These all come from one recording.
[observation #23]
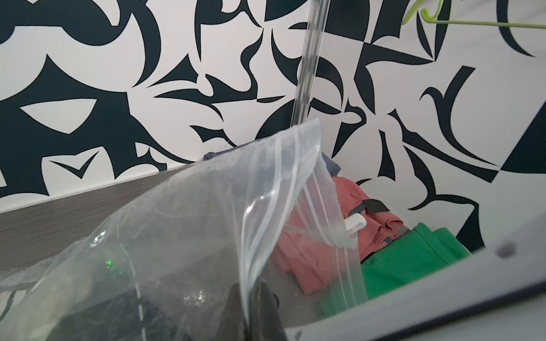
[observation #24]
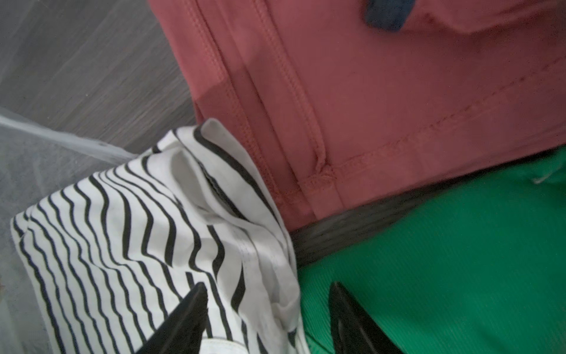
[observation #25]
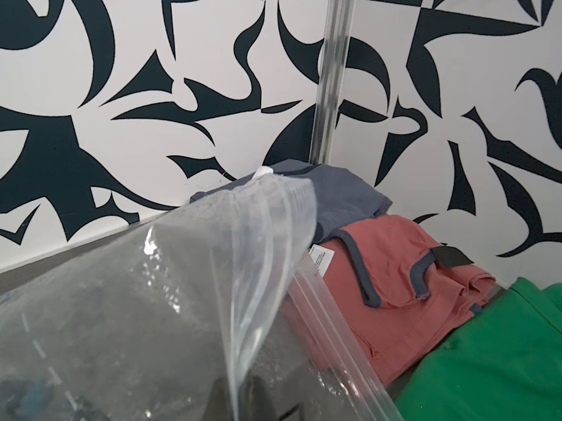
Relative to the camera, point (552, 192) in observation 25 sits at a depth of 53.7 centimeters.
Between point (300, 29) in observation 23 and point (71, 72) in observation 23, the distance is 57.3 centimeters.
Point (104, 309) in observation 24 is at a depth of 17.8 centimeters.
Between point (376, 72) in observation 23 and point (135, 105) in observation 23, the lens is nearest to point (135, 105) in observation 23.
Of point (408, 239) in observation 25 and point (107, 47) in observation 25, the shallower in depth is point (107, 47) in observation 25.
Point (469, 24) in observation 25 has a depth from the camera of 54.9 centimeters.
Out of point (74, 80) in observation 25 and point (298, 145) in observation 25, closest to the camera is point (74, 80) in observation 25.
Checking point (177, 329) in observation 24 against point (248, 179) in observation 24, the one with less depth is point (177, 329) in observation 24.
